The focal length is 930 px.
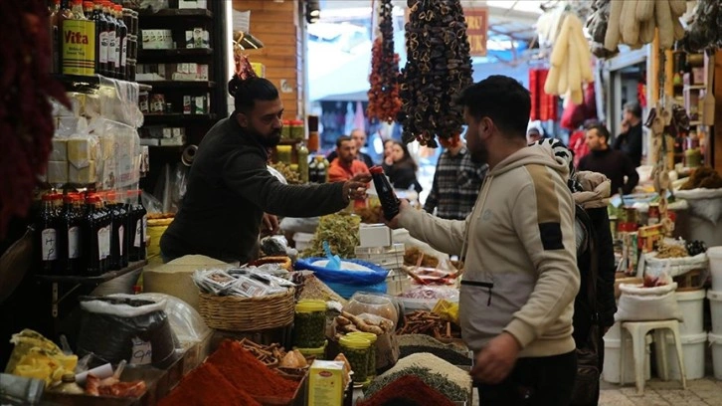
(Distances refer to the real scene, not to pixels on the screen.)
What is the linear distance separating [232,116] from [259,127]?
0.51ft

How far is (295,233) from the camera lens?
7.93 meters

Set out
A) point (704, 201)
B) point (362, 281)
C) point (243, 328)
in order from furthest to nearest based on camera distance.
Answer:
1. point (704, 201)
2. point (362, 281)
3. point (243, 328)

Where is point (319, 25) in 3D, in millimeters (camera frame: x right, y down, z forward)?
(-731, -3146, 16453)

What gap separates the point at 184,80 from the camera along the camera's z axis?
22.1ft

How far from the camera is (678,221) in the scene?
8.41 meters

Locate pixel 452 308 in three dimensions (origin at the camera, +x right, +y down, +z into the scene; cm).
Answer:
(50, 58, 509)

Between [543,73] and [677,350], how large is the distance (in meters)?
9.51

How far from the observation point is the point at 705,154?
9742 mm

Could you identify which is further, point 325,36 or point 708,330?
point 325,36

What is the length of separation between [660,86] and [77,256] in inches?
235

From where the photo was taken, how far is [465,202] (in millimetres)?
8383

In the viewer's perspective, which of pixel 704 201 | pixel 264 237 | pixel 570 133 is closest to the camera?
pixel 264 237

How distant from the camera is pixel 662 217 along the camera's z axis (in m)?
7.88

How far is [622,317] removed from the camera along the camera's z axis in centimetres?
705

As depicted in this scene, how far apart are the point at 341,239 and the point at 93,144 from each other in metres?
2.92

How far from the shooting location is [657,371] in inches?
289

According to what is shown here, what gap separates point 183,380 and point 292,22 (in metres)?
8.28

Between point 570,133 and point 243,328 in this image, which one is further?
point 570,133

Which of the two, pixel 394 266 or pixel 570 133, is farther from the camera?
pixel 570 133

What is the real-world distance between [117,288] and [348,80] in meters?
12.6

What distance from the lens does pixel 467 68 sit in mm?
5695

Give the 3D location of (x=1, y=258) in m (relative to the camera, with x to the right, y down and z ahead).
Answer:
(-1.26, 0.19, 3.26)
